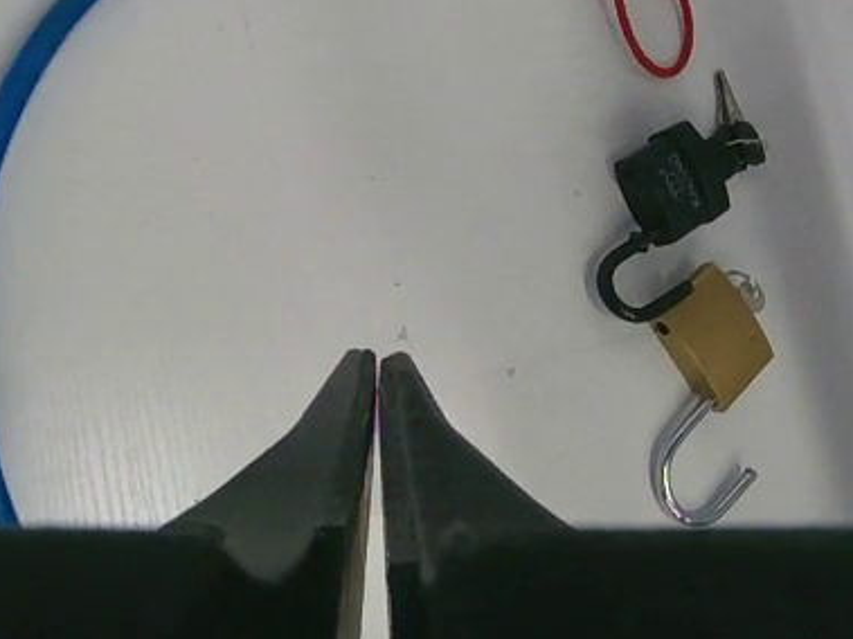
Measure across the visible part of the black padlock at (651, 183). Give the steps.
True span ~ 6.2 cm
Edge pixels: (618, 164), (714, 219)
Apparent span = sqrt((714 - 618)**2 + (219 - 164)**2) = 111 px
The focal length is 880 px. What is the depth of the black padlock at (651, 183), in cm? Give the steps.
Distance = focal length * true span / apparent span = 880 * 6.2 / 111 = 49.2 cm
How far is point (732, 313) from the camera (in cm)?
47.9
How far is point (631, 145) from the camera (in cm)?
49.4
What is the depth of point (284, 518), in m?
0.080
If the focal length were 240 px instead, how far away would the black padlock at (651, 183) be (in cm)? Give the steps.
Distance = focal length * true span / apparent span = 240 * 6.2 / 111 = 13.4 cm
